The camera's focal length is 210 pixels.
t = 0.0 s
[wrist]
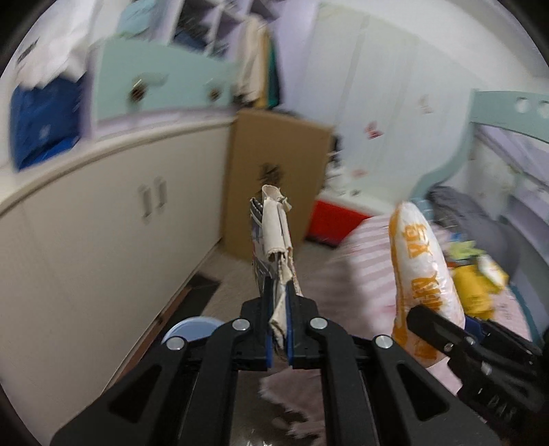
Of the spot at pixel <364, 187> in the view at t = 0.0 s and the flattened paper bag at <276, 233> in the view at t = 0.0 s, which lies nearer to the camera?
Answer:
the flattened paper bag at <276, 233> in the view at t = 0.0 s
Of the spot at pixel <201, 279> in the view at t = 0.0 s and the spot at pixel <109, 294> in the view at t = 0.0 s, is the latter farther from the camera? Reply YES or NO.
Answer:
NO
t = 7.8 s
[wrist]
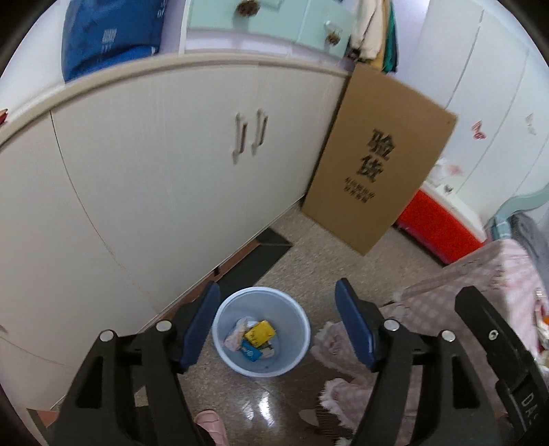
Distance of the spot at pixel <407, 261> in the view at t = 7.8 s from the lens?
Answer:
~42.2 inches
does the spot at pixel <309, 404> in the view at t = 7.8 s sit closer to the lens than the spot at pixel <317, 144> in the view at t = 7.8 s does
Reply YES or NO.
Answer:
YES
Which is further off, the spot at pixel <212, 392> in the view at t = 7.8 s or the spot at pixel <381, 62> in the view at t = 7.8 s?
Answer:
the spot at pixel <381, 62> in the view at t = 7.8 s
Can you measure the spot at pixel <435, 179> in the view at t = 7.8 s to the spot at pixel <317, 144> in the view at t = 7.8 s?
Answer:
~31.3 inches
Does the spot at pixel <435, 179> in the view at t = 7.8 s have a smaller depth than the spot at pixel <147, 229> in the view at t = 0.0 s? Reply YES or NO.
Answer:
NO
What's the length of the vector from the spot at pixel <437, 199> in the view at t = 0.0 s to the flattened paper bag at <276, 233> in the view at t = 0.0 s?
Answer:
~61.0 inches
